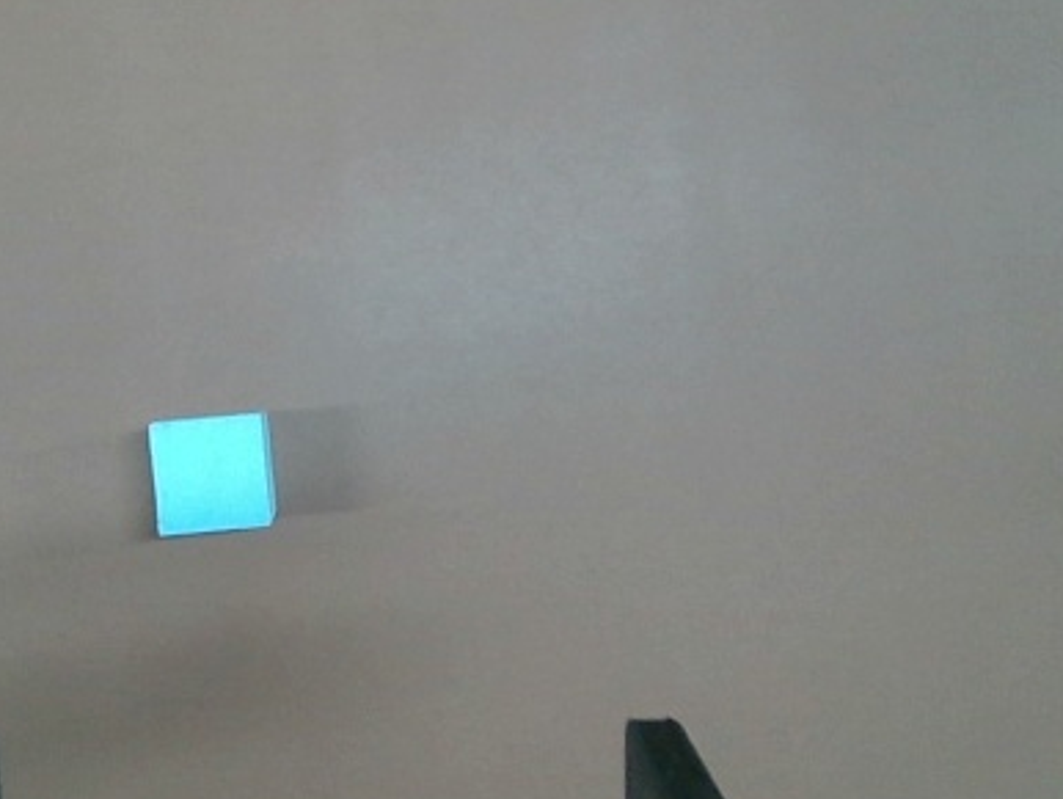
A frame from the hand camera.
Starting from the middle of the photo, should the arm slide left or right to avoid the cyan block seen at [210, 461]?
right
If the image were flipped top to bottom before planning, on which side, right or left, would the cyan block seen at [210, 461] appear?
left
